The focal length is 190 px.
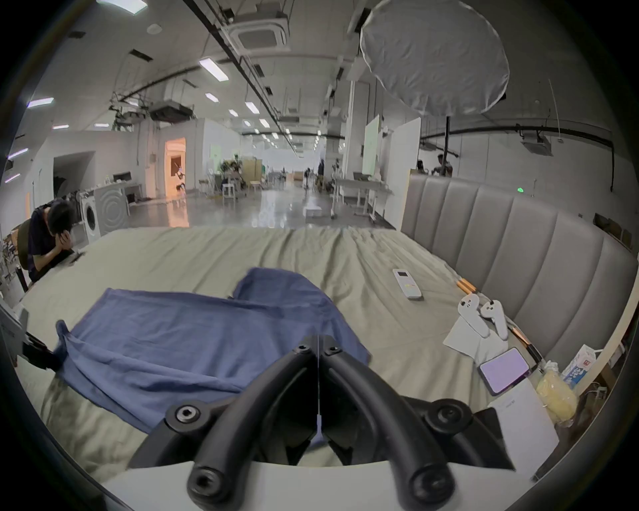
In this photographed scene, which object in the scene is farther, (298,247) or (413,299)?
(298,247)

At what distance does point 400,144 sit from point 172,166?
7720 mm

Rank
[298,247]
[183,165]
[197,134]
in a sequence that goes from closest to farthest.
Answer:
1. [298,247]
2. [197,134]
3. [183,165]

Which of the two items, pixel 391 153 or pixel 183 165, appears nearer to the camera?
pixel 391 153

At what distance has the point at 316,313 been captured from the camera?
0.375m

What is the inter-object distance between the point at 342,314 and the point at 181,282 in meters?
0.431

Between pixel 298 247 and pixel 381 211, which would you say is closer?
pixel 298 247

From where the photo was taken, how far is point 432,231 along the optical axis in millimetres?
739

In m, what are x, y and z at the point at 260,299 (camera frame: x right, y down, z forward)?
(-0.131, 0.097, 0.397)

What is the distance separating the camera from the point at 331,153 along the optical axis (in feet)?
20.968

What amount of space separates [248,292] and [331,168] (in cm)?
703.8

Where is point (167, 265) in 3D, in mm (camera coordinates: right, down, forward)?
(-498, 33, 490)

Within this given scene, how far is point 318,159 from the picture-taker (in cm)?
655.3

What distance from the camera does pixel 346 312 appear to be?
0.400 metres

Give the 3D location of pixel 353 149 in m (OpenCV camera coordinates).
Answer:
(1.030, -3.225, 5.122)

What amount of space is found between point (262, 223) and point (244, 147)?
533.6 cm

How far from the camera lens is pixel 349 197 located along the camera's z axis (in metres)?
5.290

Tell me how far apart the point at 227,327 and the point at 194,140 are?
771.2cm

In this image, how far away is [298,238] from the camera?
0.800 m

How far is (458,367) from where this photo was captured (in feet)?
0.829

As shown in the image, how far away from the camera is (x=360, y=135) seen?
495.0 centimetres

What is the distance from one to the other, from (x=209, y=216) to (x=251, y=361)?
361.5 centimetres

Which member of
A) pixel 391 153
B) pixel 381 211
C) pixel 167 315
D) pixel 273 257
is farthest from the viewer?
pixel 381 211
